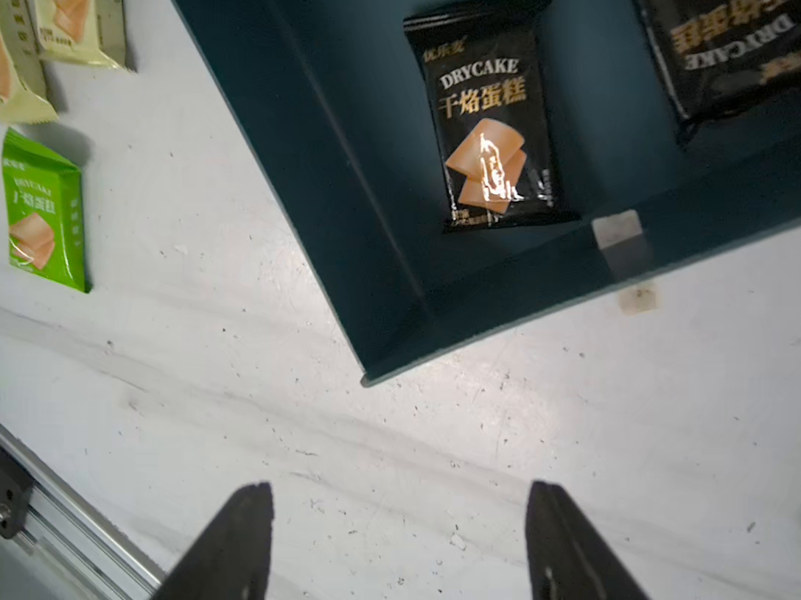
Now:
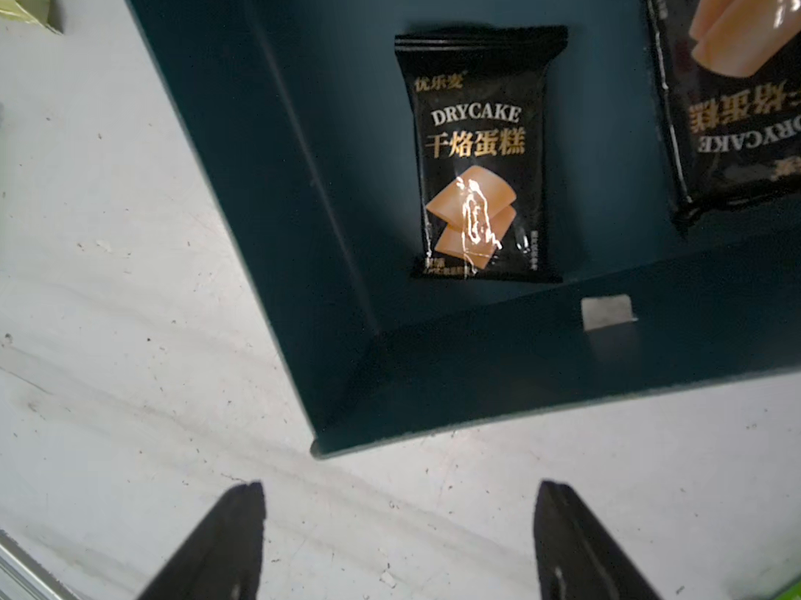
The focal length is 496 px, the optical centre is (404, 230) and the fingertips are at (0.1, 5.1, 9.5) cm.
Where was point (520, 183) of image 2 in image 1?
[526, 127]
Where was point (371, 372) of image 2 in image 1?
[412, 321]
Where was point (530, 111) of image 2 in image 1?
[526, 61]
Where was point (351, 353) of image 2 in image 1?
[396, 311]
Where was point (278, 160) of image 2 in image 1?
[315, 142]
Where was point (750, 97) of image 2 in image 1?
[727, 11]
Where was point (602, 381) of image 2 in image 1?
[609, 286]
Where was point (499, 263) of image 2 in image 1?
[519, 205]
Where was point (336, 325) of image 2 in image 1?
[378, 284]
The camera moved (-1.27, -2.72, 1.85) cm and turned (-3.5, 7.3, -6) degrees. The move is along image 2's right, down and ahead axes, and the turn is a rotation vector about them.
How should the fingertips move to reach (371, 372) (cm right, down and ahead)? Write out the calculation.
In image 1: (412, 321)
Lens distortion: small
Without the rotation = (412, 321) rotated by (3.5, -7.3, 6) degrees = (341, 288)
Shift in y = 288 - 372 = -84 px
Pixels from centre = 288 - 230 = 58 px
Depth = (focal length * move down - pixels from centre * move ahead) / shift = (496 * (-2.72) - 58 * 1.85) / (-84) = (-1349.12 - 107.3) / (-84) = -1456.42 / (-84) = 17.3 cm
Right of the camera ≈ -1.2 cm
Down from the camera ≈ 4.7 cm
Offset = (right, down, depth) - fingertips = (-1.2, 4.7, 17.3) - (0.1, 5.1, 9.5) = (-1.3, -0.4, 7.8) cm
If I closed now, would that point be between the fingertips? no
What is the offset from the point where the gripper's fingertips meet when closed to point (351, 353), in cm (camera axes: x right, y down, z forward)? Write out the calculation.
In image 1: (396, 311)
Lens distortion: small
Without the rotation = (396, 311) rotated by (3.5, -7.3, 6) degrees = (326, 276)
Shift in y = 276 - 353 = -77 px
Pixels from centre = 276 - 230 = 46 px
Depth = (focal length * move down - pixels from centre * move ahead) / shift = (496 * (-2.72) - 46 * 1.85) / (-77) = (-1349.12 - 85.1) / (-77) = -1434.22 / (-77) = 18.6 cm
Right of the camera ≈ -2.0 cm
Down from the camera ≈ 4.3 cm
Offset = (right, down, depth) - fingertips = (-2.0, 4.3, 18.6) - (0.1, 5.1, 9.5) = (-2.1, -0.8, 9.1) cm
If I closed now, would that point be between the fingertips? no
